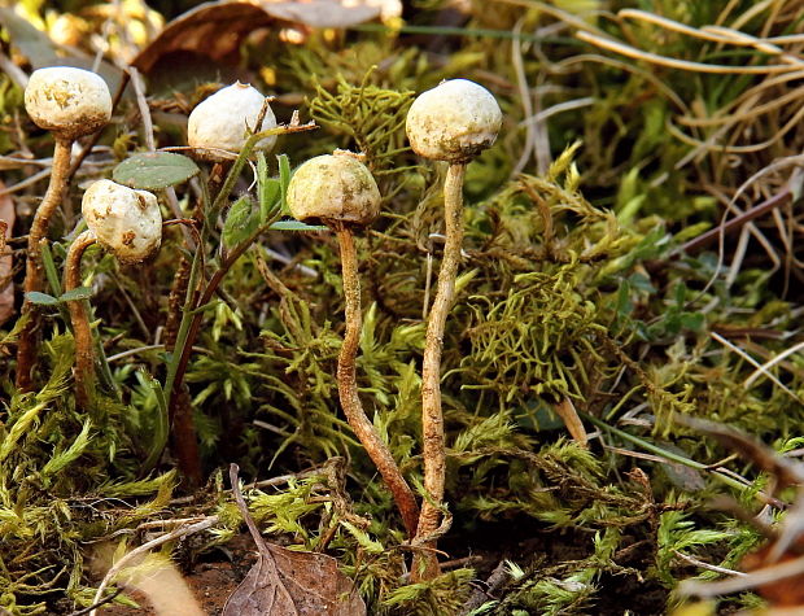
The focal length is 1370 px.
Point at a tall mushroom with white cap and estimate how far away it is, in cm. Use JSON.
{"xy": [449, 142], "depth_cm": 13.7}
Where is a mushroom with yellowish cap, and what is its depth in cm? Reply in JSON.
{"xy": [345, 213], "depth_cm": 13.5}
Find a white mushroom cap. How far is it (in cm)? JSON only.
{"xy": [453, 121], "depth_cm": 13.6}
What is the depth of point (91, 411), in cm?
15.9
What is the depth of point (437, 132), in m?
0.137
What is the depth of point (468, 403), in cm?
17.6
